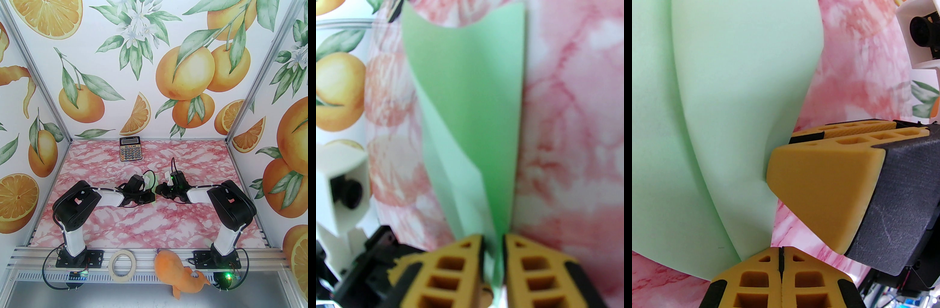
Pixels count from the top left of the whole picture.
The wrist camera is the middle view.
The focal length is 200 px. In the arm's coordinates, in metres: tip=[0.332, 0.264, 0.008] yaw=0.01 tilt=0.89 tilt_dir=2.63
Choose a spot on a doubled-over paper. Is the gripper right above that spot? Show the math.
Doubled-over paper: at (481, 106)
Where the gripper would land: (512, 240)
Offset right in the image: about -0.018 m
Offset up in the image: about 0.068 m
Image right, in the arm's axes = (cos(yaw), sin(yaw)) = (cos(0.01), sin(0.01)) = (1.000, 0.010)
Image up, in the arm's axes = (-sin(yaw), cos(yaw)) = (-0.010, 1.000)
Move = offset right * image right + offset up * image up = -0.018 * (1.000, 0.010) + 0.068 * (-0.010, 1.000) = (-0.019, 0.068) m
Target = tip + move = (0.332, 0.264) + (-0.019, 0.068) = (0.313, 0.332) m
Distance to move = sqrt((-0.019)^2 + 0.068^2) = 0.071 m
Lined up (within 0.02 m)? 0.071 >= 0.02, so no
